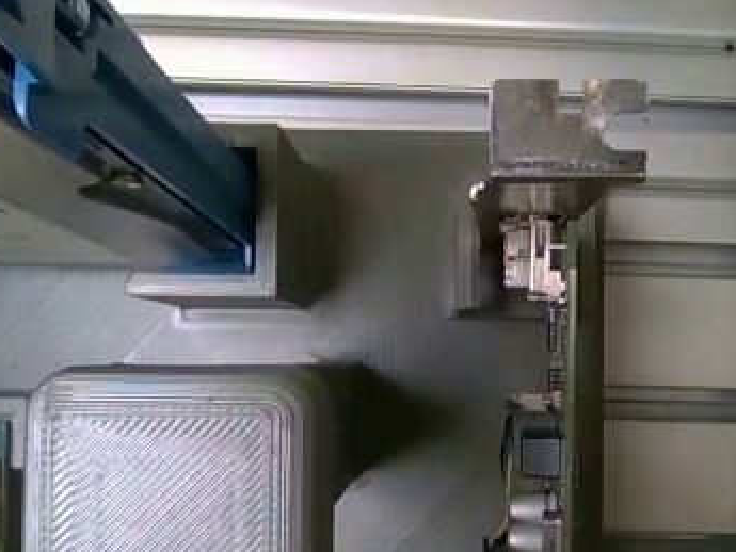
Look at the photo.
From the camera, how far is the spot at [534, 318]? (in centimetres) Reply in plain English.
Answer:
I'd estimate 21.6 cm.
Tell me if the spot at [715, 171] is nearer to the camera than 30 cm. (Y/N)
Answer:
Y
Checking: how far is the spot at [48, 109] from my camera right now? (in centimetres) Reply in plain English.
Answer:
About 9.9 cm.
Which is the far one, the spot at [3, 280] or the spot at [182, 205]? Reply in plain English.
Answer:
The spot at [3, 280] lies farther out.
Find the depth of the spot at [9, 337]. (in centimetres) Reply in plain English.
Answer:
I'd estimate 22.6 cm.
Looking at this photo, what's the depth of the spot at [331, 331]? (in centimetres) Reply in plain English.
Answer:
The spot at [331, 331] sits about 22.0 cm away.
